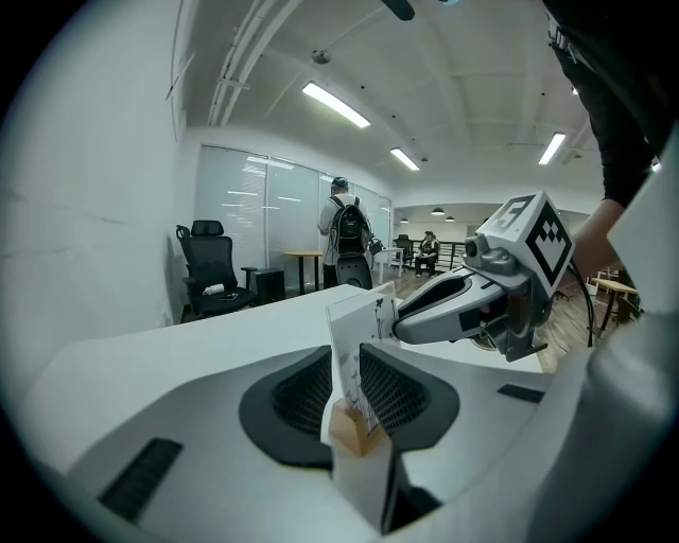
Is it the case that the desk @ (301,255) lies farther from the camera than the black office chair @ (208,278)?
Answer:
yep
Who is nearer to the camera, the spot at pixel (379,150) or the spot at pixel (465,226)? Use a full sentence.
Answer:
The spot at pixel (379,150) and the spot at pixel (465,226) differ in depth, and the closer of them is the spot at pixel (379,150).
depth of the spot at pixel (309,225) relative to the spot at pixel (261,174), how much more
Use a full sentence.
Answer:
The extra depth of the spot at pixel (309,225) over the spot at pixel (261,174) is 2.5 feet.
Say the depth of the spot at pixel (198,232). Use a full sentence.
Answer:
Measured from the camera, the spot at pixel (198,232) is 4.1 feet away.
